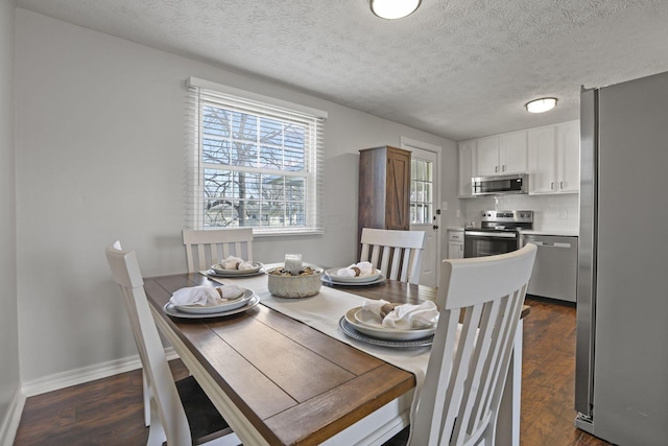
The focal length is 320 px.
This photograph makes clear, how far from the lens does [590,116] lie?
162 cm

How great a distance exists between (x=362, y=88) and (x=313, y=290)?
238cm

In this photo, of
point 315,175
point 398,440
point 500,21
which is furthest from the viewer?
point 315,175

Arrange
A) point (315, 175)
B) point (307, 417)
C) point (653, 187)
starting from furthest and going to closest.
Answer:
1. point (315, 175)
2. point (653, 187)
3. point (307, 417)

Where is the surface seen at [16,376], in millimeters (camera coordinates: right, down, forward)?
(-1781, 860, 1780)

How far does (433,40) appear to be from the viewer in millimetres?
2236

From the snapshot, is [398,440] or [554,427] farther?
[554,427]

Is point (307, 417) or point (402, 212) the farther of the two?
point (402, 212)

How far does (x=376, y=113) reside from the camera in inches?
149

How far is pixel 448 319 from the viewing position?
22.7 inches

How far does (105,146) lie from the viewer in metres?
2.16

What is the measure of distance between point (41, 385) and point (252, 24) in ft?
8.56

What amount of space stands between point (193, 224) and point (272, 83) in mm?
1476

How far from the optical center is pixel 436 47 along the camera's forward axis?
234 cm

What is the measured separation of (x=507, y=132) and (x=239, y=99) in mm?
3811

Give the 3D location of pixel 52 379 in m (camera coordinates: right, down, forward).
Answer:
(-1.76, 0.98, 1.99)

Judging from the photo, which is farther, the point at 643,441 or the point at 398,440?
the point at 643,441

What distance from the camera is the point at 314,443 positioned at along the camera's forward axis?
0.52 meters

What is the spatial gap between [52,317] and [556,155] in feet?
17.6

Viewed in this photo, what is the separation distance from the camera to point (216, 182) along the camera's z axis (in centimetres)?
267

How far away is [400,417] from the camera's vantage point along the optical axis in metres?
0.76

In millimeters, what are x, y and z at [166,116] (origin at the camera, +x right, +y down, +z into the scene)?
(-1261, -801, 2391)

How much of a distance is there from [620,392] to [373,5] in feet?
7.74
